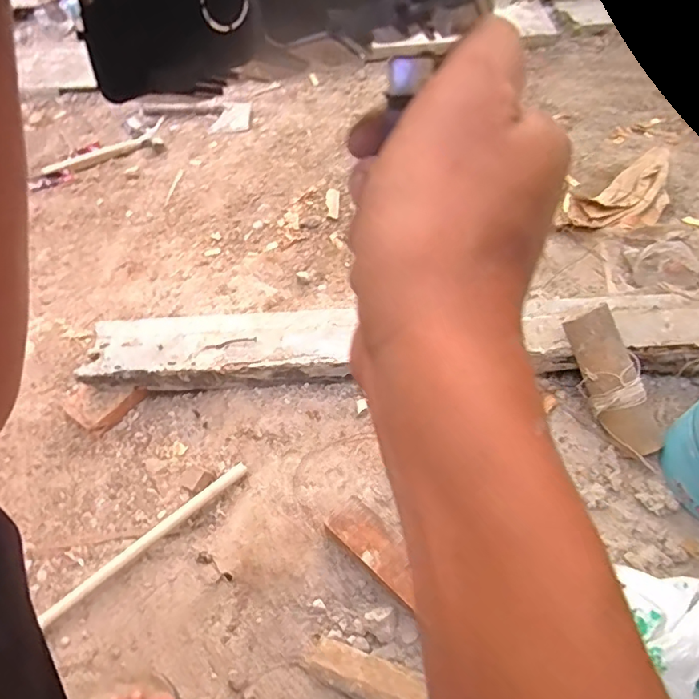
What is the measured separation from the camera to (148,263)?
39.88 inches

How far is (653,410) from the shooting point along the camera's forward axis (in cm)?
71.5

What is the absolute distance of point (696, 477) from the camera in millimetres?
606

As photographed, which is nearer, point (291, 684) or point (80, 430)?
point (291, 684)

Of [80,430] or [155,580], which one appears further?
[80,430]

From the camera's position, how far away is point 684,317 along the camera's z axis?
2.328 ft

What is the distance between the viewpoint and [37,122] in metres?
1.478

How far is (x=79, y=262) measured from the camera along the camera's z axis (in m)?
1.052

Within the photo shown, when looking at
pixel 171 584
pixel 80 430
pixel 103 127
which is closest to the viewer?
pixel 171 584

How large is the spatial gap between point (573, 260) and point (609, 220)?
130 millimetres

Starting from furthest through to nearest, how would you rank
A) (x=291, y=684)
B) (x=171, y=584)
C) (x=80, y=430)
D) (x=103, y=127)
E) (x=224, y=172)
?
(x=103, y=127) > (x=224, y=172) > (x=80, y=430) > (x=171, y=584) > (x=291, y=684)

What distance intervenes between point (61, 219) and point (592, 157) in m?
1.146

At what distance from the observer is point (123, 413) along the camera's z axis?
785mm

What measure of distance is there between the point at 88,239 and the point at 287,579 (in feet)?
2.783

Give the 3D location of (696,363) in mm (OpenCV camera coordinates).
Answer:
(465, 19, 695)

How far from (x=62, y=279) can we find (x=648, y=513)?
3.517 ft

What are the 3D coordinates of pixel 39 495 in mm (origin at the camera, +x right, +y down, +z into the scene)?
(-438, 207, 733)

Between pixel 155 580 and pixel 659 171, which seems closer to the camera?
pixel 155 580

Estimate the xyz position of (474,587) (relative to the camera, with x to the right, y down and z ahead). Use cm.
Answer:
(2.9, 5.5, 11.9)

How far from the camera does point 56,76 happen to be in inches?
63.35

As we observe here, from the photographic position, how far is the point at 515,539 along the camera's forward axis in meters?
0.117

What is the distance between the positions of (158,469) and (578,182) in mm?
919

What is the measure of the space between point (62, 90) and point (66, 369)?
1.114 metres
